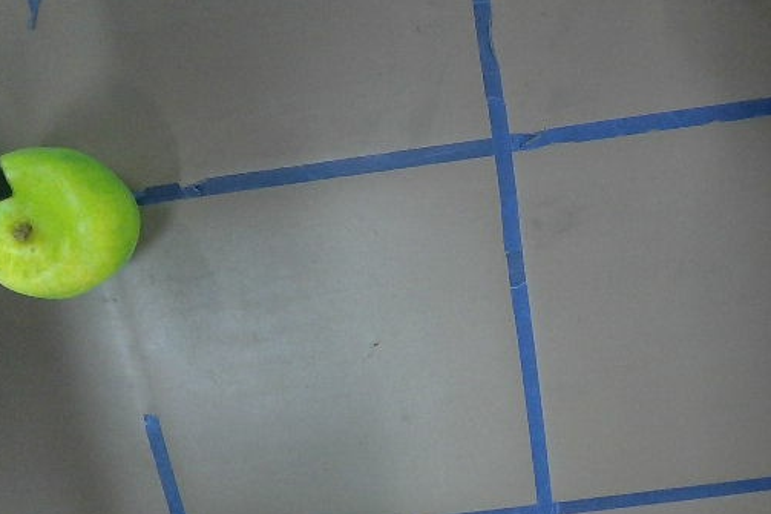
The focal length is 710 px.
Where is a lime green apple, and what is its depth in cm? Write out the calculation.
Location: (66, 230)
Edges: (64, 149), (64, 298)
Span in pixels = 298 - 149 = 149 px
Actual span ≈ 7.8 cm
Distance from the camera = focal length × actual span / span in pixels = 710 × 7.8 / 149 = 37.2 cm
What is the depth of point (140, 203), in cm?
42.0
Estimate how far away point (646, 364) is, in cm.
44.6
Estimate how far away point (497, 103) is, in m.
0.403
